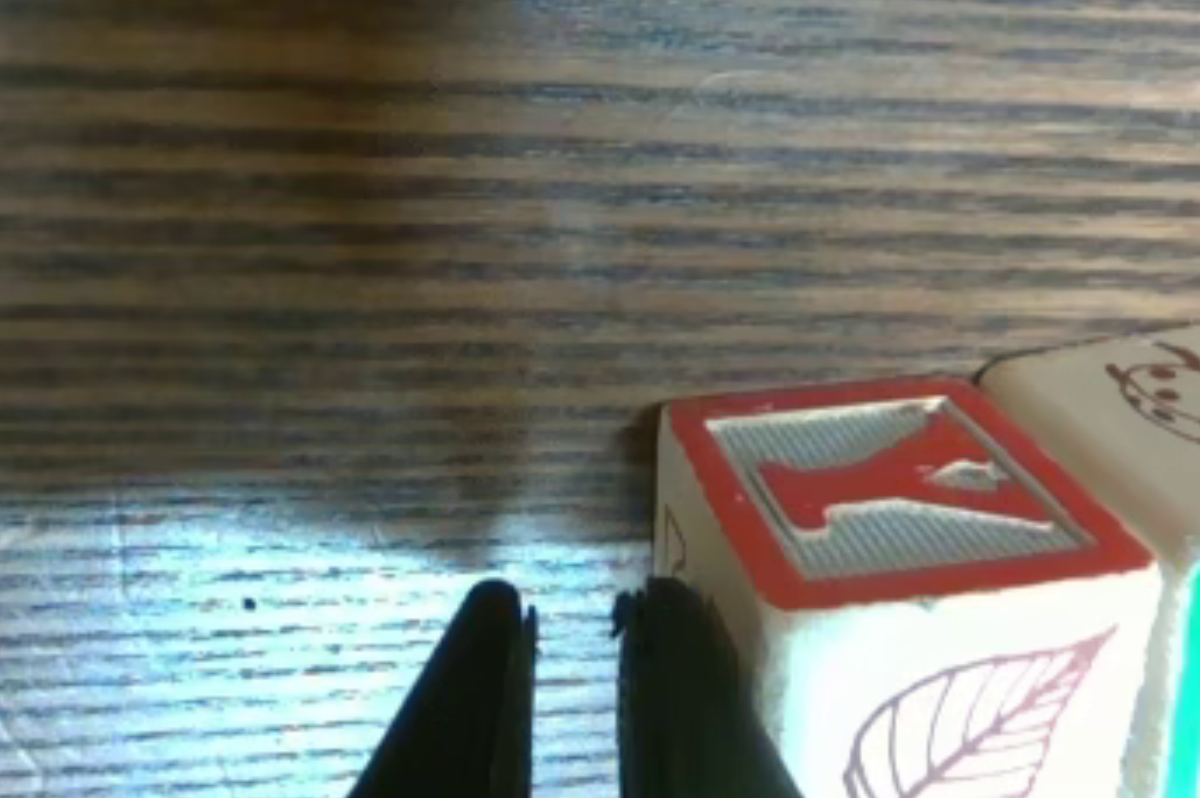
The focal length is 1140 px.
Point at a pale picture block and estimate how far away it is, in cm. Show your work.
Position in the image: (928, 586)
Opposite edges: (725, 623), (1149, 623)
Size in the image = 1149 - 725 = 424 px
Real size ≈ 2.9 cm
Depth = focal length × real size / size in the image = 1140 × 2.9 / 424 = 7.8 cm
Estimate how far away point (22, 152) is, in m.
0.085
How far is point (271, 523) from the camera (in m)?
0.100
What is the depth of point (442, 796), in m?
0.062
